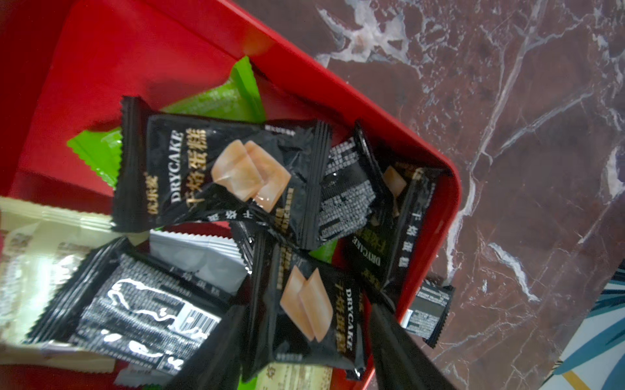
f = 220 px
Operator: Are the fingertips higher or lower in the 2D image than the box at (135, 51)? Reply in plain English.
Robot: In the 2D image, the fingertips appear lower than the box at (135, 51).
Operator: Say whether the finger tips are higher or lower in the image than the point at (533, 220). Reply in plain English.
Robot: In the image, the finger tips appear lower than the point at (533, 220).
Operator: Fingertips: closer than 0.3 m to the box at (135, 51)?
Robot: yes
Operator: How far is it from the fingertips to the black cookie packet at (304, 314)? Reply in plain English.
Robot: About 0.003 m.
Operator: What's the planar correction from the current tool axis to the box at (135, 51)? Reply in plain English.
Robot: Move 0.081 m left and 0.097 m up.
